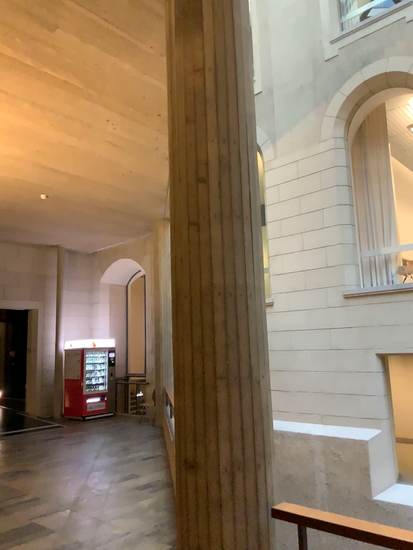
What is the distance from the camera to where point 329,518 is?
202 centimetres

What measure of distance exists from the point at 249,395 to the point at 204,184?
1.14 m

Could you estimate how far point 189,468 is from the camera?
233 centimetres

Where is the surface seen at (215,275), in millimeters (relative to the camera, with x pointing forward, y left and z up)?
(2400, -50, -31)

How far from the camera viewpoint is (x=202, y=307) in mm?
2398

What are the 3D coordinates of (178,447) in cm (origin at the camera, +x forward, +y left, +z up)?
(239, 14, -93)

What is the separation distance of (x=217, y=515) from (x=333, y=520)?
0.55 meters

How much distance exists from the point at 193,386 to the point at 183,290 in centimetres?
51

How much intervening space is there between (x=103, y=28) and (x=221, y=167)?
2.80m

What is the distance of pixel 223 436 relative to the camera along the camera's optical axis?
2.27 metres

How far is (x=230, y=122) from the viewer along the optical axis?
8.52 ft

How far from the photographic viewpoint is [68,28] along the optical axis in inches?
170

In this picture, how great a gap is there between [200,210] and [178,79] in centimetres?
82

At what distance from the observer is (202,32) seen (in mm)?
2662

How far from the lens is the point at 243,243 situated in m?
2.47

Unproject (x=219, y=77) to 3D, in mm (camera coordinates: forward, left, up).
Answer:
(2625, -79, 1102)

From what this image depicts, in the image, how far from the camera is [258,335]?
243 centimetres
